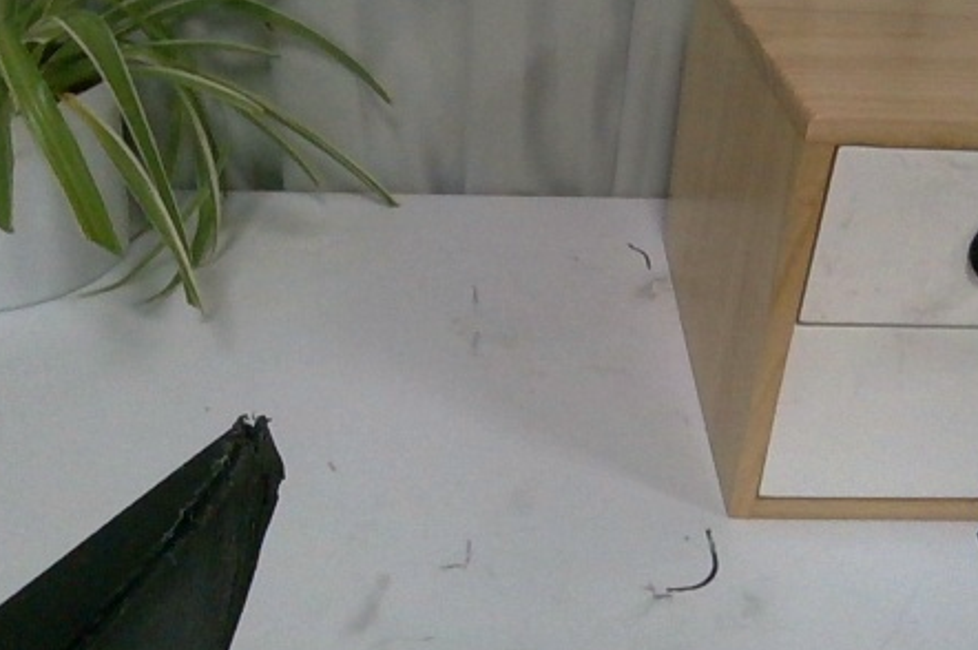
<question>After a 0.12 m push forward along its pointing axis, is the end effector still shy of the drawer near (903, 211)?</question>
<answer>Yes.</answer>
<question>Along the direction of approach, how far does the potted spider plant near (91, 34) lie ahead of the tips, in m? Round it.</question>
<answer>0.37 m.</answer>
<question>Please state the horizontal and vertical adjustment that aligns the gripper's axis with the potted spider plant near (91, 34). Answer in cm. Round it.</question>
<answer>Left by 24 cm / down by 6 cm.</answer>
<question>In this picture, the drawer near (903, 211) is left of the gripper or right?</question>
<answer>Right.</answer>
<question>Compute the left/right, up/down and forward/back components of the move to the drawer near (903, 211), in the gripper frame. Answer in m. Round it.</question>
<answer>Right by 0.13 m / down by 0.09 m / forward by 0.22 m.</answer>
